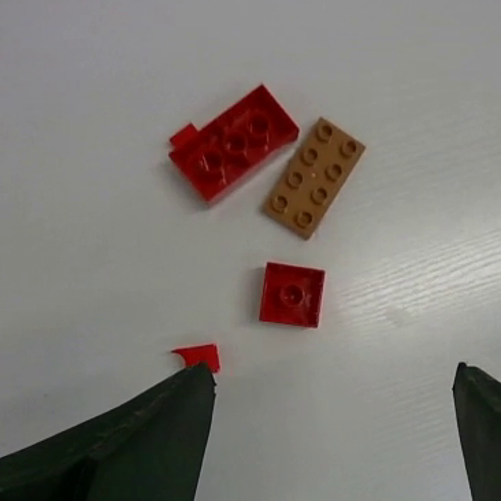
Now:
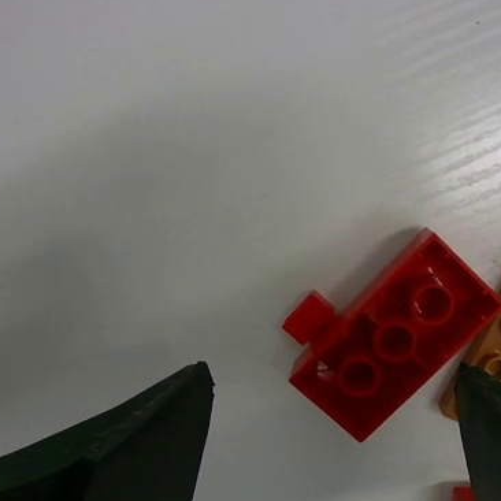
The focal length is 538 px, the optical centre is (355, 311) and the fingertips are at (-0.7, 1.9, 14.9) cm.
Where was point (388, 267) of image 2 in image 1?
[234, 101]
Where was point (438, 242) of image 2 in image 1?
[265, 90]
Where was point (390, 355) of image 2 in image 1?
[231, 149]
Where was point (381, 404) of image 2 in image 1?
[223, 181]
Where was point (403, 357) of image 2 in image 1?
[238, 152]
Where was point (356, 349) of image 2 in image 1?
[211, 143]
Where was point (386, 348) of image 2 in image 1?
[229, 145]
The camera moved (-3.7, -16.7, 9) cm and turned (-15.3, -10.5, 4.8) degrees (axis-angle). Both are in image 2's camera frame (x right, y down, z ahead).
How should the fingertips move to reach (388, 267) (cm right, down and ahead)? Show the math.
Same point in image 1: (234, 101)
Lens distortion: small
Corrected for the turn = (234, 101) rotated by (15.3, 10.5, -4.8) degrees = (299, -70)
Shift in y = -70 - 267 = -337 px
Pixels from centre = -70 - 311 = -381 px
Depth = (focal length * move down - pixels from centre * move ahead) / shift = (538 * (-16.7) - (-381) * 9) / (-337) = (-8984.6 - (-3429)) / (-337) = -5555.6 / (-337) = 16.5 cm
Right of the camera = (x - centre x) * depth / focal length = (388 - 355) * 16.5 / 538 = 1.0 cm
Down from the camera = (y - centre y) * depth / focal length = (267 - 311) * 16.5 / 538 = -1.3 cm
Offset = (right, down, depth) - fingertips = (1.0, -1.3, 16.5) - (-0.7, 1.9, 14.9) = (1.7, -3.2, 1.6) cm
Is that point where the fingertips would close? no
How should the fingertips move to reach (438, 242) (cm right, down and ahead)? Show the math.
Same point in image 1: (265, 90)
Lens distortion: small
Corrected for the turn = (265, 90) rotated by (15.3, 10.5, -4.8) degrees = (331, -91)
Shift in y = -91 - 242 = -333 px
Pixels from centre = -91 - 311 = -402 px
Depth = (focal length * move down - pixels from centre * move ahead) / shift = (538 * (-16.7) - (-402) * 9) / (-333) = (-8984.6 - (-3618)) / (-333) = -5366.6 / (-333) = 16.1 cm
Right of the camera = (x - centre x) * depth / focal length = (438 - 355) * 16.1 / 538 = 2.5 cm
Down from the camera = (y - centre y) * depth / focal length = (242 - 311) * 16.1 / 538 = -2.1 cm
Offset = (right, down, depth) - fingertips = (2.5, -2.1, 16.1) - (-0.7, 1.9, 14.9) = (3.2, -4.0, 1.2) cm
Is that point where the fingertips would close? no
